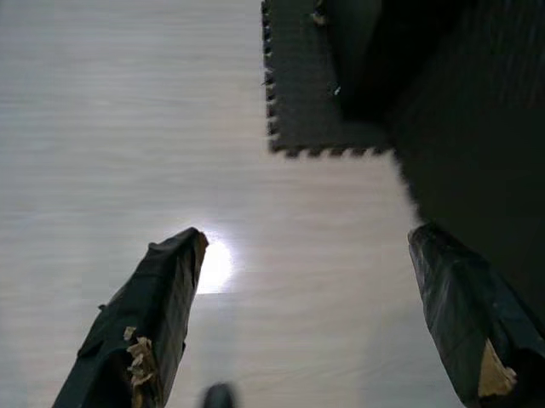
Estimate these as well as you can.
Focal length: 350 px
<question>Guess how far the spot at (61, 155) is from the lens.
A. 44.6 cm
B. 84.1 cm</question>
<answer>B.</answer>
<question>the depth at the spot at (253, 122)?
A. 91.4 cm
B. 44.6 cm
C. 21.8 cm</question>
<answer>A.</answer>
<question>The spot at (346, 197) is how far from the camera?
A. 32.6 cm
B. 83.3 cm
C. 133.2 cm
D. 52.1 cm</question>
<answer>B.</answer>
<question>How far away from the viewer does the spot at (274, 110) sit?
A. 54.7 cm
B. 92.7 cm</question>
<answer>B.</answer>
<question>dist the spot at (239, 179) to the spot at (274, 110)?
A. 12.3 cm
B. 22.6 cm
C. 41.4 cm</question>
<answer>B.</answer>
